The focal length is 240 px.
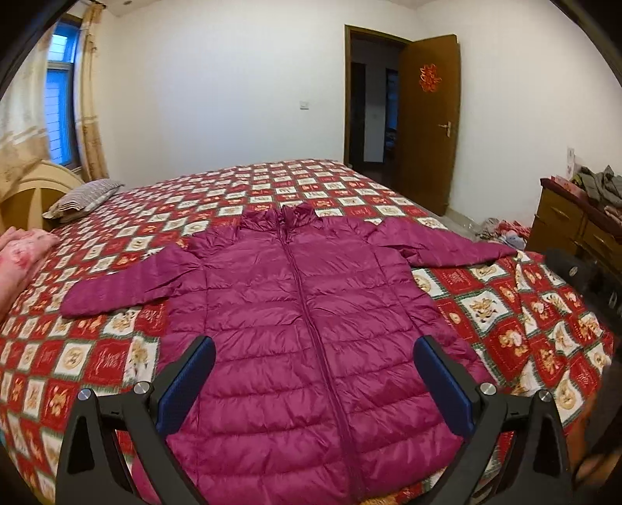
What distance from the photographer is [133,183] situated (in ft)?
5.981

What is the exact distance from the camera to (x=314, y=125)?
214.3cm

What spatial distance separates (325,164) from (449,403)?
139.2 centimetres

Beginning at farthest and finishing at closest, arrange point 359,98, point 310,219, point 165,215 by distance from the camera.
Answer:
point 359,98
point 165,215
point 310,219

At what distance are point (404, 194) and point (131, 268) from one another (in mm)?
3002

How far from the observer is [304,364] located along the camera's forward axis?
268 mm

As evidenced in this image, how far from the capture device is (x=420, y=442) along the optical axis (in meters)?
0.185

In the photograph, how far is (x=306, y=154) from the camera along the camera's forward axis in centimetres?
229.6

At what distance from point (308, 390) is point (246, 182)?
0.978 metres

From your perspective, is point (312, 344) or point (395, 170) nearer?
point (312, 344)

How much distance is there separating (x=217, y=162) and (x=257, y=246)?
2024mm

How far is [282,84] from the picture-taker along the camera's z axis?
1.811 metres

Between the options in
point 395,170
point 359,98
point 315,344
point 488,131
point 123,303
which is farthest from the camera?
point 359,98

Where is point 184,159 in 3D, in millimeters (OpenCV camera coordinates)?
(-1269, -1061, 1917)

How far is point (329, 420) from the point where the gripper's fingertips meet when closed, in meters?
0.154

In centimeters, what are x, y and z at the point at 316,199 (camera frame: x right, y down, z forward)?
(0.9, -22.6, 78.0)

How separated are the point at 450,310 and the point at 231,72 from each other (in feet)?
8.193

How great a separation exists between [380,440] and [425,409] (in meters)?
0.065

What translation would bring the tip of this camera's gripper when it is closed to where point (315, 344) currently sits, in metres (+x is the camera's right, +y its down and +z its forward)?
(0.002, 0.063, 0.161)

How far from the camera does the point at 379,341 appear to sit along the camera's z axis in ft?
0.964

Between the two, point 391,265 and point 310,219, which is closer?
point 391,265

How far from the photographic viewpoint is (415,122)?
2172mm

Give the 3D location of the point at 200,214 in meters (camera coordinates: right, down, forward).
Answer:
(-0.366, -0.170, 0.696)

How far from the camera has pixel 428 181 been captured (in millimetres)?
2314

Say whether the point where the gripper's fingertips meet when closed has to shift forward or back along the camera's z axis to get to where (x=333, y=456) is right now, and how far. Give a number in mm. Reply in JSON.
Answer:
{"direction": "forward", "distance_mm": 55}

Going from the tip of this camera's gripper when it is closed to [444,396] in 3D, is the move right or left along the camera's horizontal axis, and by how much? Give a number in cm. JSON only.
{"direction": "right", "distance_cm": 5.1}
